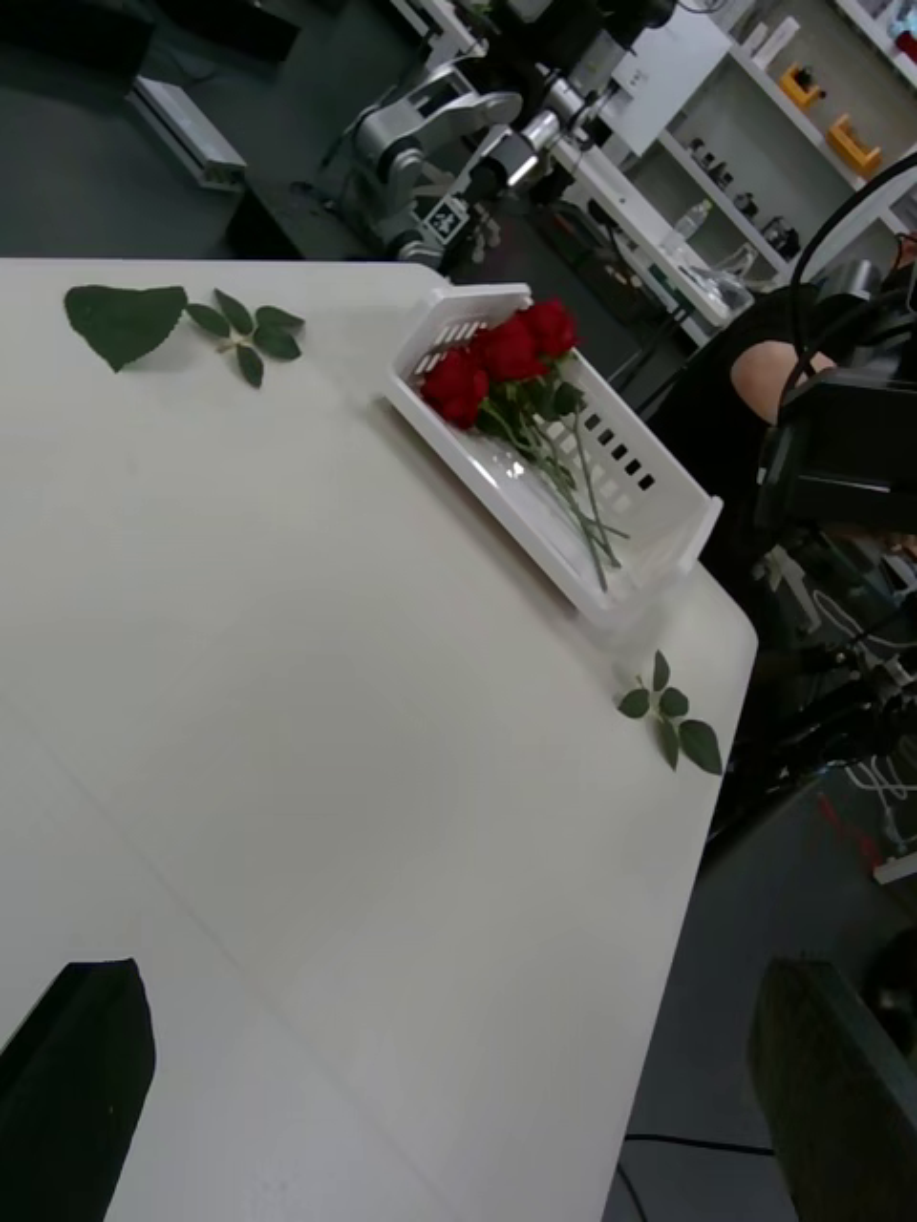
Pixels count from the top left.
To pick up the red bloom at pixel (511, 350), how wide is it across? A rough figure will do. -> The real-world width of the red bloom at pixel (511, 350) is close to 6 centimeters.
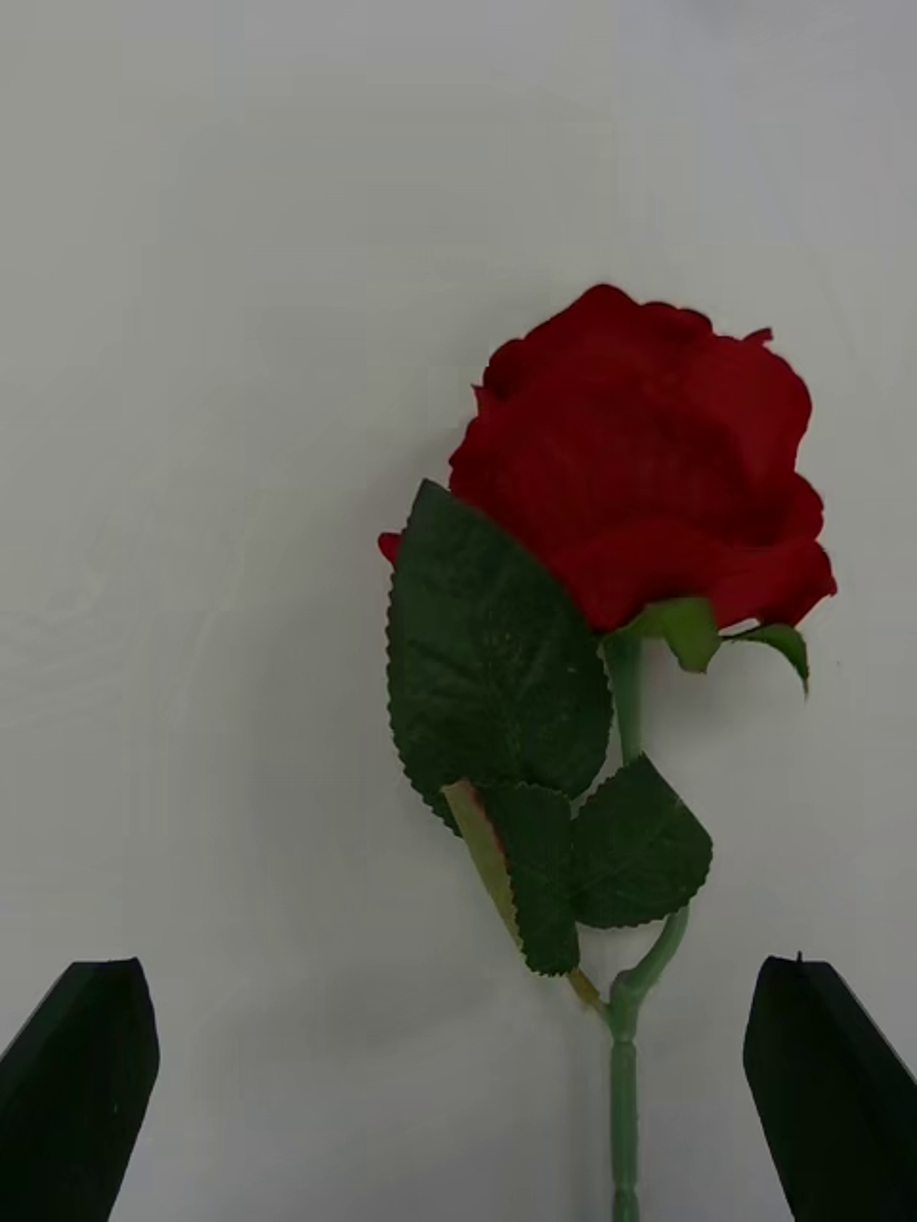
To pick up the red rose at pixel (629, 455), how wide is it across? A rough figure will do. -> The real-world width of the red rose at pixel (629, 455) is close to 7 centimeters.
